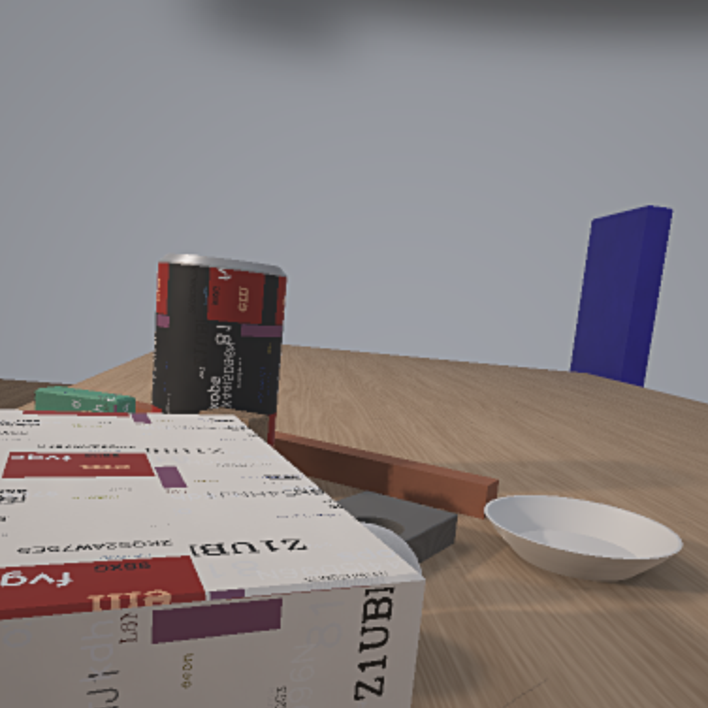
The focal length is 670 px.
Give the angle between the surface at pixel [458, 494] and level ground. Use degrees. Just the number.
90

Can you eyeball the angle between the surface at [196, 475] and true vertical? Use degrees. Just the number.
90

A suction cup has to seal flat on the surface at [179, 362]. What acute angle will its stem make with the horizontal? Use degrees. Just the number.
0

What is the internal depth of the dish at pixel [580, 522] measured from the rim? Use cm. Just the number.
1.4

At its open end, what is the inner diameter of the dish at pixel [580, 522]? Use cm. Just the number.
8.8

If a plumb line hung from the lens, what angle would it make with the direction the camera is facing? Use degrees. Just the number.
86

